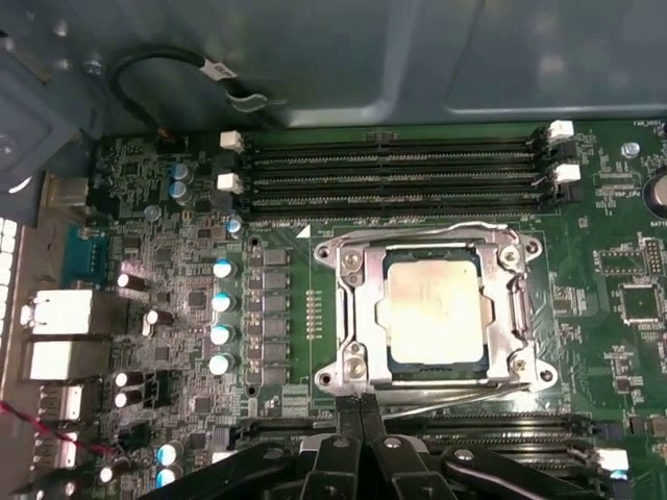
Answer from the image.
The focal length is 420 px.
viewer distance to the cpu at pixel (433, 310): 17 centimetres.
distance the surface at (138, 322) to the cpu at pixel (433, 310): 13 centimetres.
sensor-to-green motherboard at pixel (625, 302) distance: 18 centimetres.
